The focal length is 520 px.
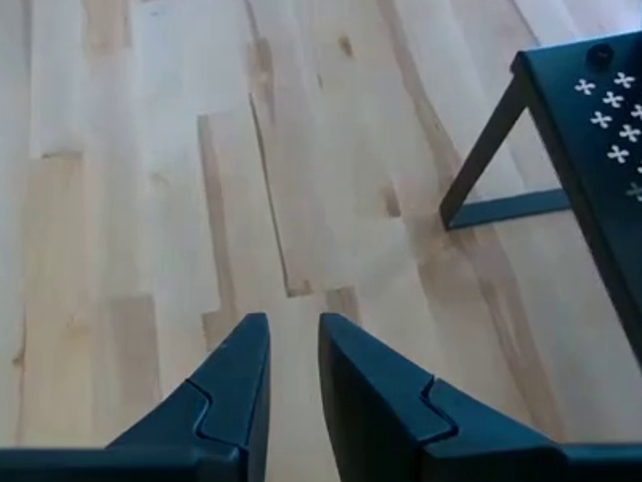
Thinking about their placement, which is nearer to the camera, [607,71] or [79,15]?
[607,71]

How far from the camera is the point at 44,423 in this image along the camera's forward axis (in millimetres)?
300

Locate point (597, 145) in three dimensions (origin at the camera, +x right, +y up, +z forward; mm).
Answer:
(104, 36, 213)

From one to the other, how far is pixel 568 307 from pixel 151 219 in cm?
28.0

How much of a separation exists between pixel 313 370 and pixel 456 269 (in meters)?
0.12

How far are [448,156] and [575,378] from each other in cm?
16.5

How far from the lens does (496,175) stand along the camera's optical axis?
0.38m

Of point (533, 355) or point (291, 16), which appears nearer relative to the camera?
point (533, 355)

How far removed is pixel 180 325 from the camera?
33.0 cm

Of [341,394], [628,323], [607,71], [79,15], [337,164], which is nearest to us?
[341,394]

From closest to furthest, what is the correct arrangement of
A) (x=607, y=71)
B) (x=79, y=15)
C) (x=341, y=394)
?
(x=341, y=394)
(x=607, y=71)
(x=79, y=15)

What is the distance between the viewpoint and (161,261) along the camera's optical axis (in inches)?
13.63

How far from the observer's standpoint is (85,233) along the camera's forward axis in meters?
0.35

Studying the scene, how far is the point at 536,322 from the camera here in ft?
1.12

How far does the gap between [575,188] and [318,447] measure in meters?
0.20

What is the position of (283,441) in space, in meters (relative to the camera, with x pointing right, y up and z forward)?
(-0.023, -0.118, 0.305)

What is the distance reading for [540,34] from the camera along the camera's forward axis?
43.7cm

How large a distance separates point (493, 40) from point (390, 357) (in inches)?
16.09

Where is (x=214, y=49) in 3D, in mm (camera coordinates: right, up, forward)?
(-88, 156, 421)

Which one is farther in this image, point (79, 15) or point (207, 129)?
point (79, 15)

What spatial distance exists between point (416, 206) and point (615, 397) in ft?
0.54

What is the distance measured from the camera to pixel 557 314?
34.5cm

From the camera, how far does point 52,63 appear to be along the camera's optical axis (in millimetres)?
410
